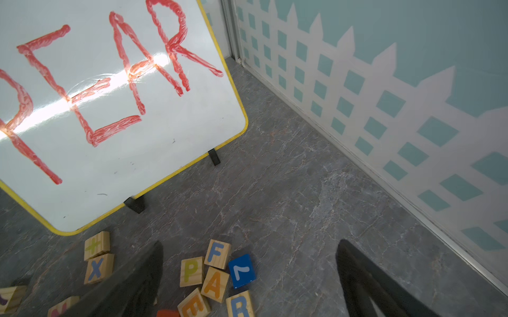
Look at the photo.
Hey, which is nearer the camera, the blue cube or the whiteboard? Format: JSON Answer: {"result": "blue cube"}
